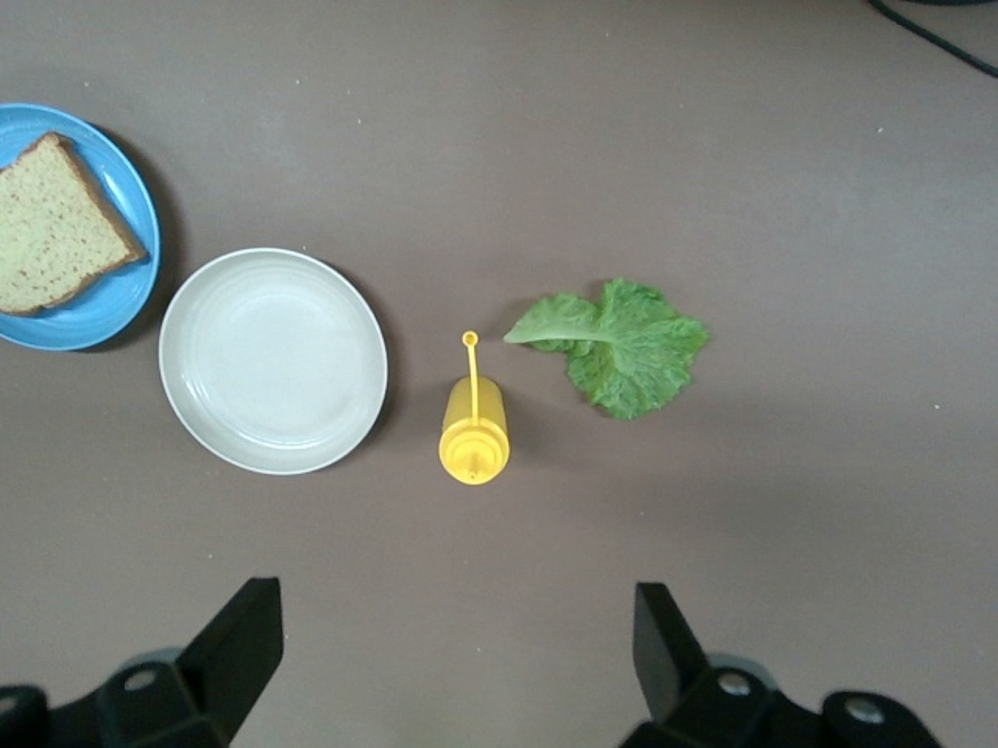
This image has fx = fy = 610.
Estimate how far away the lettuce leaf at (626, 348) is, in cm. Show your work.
Physical size: about 13.9 cm
Edges: (556, 296), (681, 389)
Size in pixels = sqrt((681 - 556)^2 + (389 - 296)^2) = 156 px
Distance = focal length * physical size / size in pixels = 610 * 13.9 / 156 = 54.4 cm
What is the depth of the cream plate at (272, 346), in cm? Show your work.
Physical size: about 19.5 cm
Edges: (159, 361), (385, 361)
Size in pixels = 385 - 159 = 226 px
Distance = focal length * physical size / size in pixels = 610 * 19.5 / 226 = 52.6 cm
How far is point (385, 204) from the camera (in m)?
0.512
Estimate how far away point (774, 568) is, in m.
0.578
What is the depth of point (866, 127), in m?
0.494
